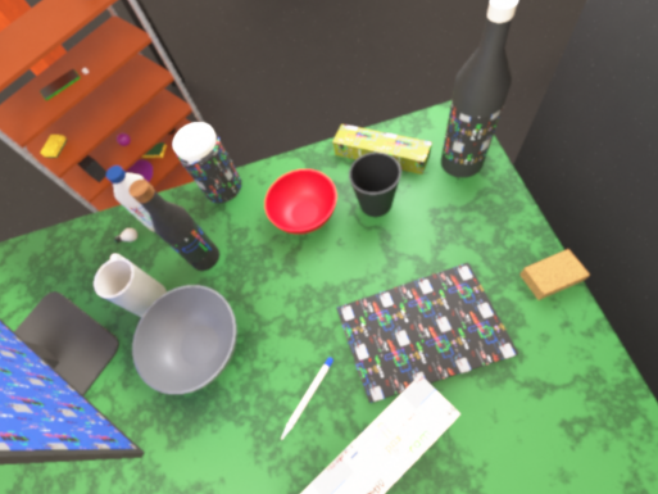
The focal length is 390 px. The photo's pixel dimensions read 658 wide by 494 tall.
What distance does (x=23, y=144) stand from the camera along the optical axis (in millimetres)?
1302

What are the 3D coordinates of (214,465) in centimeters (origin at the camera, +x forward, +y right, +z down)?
(57.6, -17.4, 33.1)

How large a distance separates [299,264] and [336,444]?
29.9cm

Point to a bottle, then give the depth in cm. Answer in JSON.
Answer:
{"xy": [176, 227], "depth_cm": 60.3}

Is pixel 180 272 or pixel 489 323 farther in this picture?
pixel 180 272

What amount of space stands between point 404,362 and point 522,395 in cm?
16.5

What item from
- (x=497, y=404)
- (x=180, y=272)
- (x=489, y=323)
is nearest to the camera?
(x=497, y=404)

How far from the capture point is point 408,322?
62.9 cm

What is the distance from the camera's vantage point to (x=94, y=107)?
1.603m

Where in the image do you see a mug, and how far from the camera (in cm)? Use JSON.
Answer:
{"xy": [134, 293], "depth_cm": 62.6}

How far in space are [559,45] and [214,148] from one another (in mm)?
2149

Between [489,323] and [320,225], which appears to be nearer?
[489,323]

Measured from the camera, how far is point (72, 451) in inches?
15.73

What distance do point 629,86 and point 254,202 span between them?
67.0 centimetres

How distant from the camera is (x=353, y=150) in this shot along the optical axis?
776 millimetres

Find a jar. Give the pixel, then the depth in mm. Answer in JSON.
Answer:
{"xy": [208, 162], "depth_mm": 684}

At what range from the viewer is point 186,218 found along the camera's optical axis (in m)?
0.617

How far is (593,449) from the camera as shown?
21.03 inches

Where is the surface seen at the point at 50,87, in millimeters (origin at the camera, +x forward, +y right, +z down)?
(1402, -1035, -591)

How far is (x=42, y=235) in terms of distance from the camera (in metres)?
0.824
